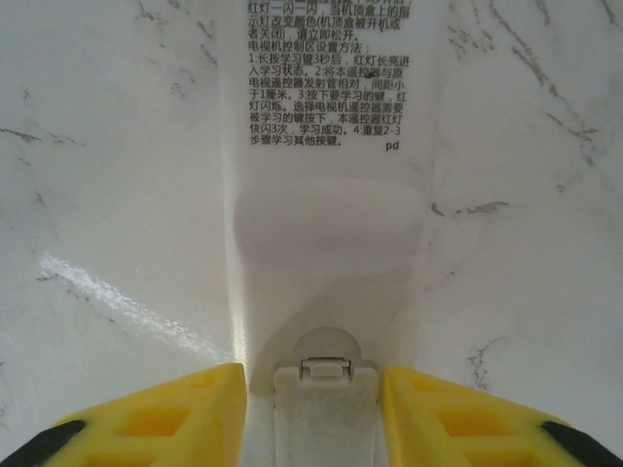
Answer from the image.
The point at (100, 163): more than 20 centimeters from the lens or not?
no
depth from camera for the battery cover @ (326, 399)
about 9.1 centimeters
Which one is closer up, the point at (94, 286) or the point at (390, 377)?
the point at (390, 377)
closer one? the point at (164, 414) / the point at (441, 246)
the point at (164, 414)
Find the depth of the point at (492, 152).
about 10.0 centimeters
